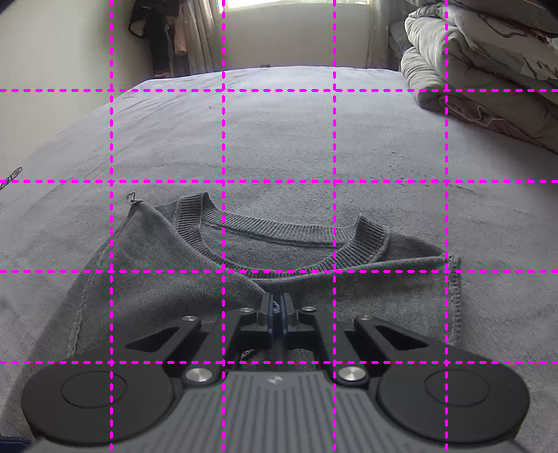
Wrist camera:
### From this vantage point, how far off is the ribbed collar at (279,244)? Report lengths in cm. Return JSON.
{"value_cm": 21.4}

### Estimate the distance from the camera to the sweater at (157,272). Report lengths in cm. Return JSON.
{"value_cm": 19.2}

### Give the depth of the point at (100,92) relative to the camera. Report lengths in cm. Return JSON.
{"value_cm": 147.7}

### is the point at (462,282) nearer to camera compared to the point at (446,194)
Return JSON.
{"value": true}

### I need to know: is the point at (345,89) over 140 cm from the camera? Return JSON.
{"value": false}

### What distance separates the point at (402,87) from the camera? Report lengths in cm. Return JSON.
{"value_cm": 66.6}

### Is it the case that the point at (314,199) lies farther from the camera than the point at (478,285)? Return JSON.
{"value": true}

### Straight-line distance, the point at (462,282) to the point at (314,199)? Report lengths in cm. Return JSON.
{"value_cm": 16.0}

